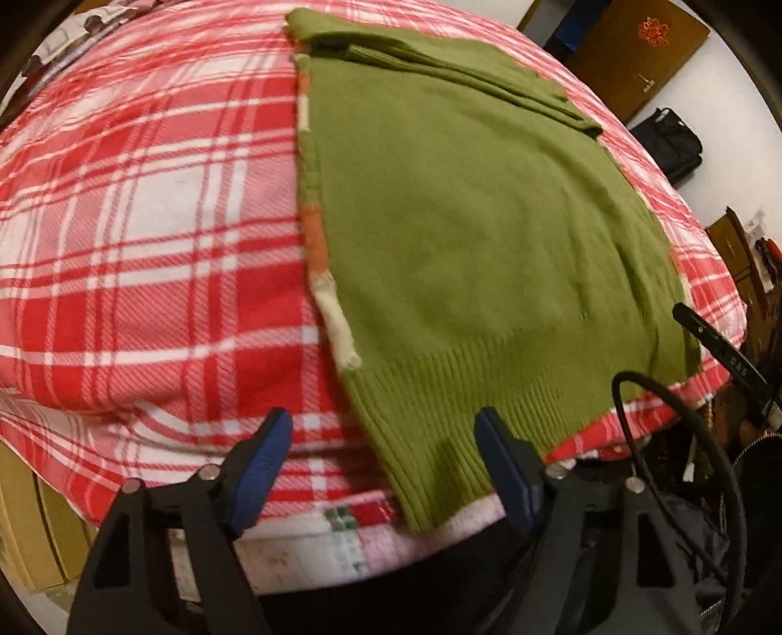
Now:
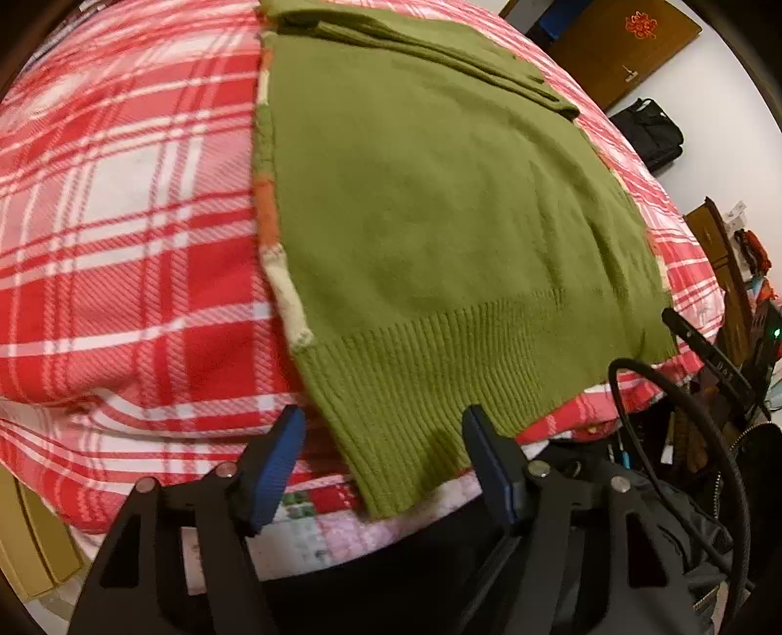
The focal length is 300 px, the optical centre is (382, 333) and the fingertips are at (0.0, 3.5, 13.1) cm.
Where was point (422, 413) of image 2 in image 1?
[459, 434]
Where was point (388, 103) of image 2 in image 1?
[422, 130]
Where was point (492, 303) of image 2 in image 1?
[526, 328]
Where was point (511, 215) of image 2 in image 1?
[542, 240]
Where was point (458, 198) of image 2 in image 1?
[492, 225]
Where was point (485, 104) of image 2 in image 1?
[513, 127]
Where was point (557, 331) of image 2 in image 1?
[586, 354]
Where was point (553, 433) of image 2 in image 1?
[580, 452]
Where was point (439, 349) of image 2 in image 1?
[477, 373]
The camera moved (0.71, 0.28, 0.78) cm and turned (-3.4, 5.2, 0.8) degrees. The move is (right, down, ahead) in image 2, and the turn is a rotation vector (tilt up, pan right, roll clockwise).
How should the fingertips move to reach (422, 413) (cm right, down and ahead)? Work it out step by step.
Same point in image 1: (459, 434)
Lens distortion: too large to triangulate
Depth by eye ≈ 12.7 cm
Right of the camera ≈ 1.8 cm
Down from the camera ≈ 3.5 cm
Offset = (right, down, depth) − fingertips = (1.8, 3.5, 12.7) − (0.0, 3.5, 13.1) = (1.8, 0.0, -0.4) cm
Between the fingers? yes
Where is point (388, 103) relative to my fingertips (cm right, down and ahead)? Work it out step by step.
Same point in image 1: (422, 130)
Lens distortion: too large to triangulate
Depth by eye ≈ 14.6 cm
Right of the camera ≈ 0.4 cm
Down from the camera ≈ -14.3 cm
Offset = (right, down, depth) − fingertips = (0.4, -14.3, 14.6) − (0.0, 3.5, 13.1) = (0.4, -17.8, 1.5) cm
Between the fingers? no
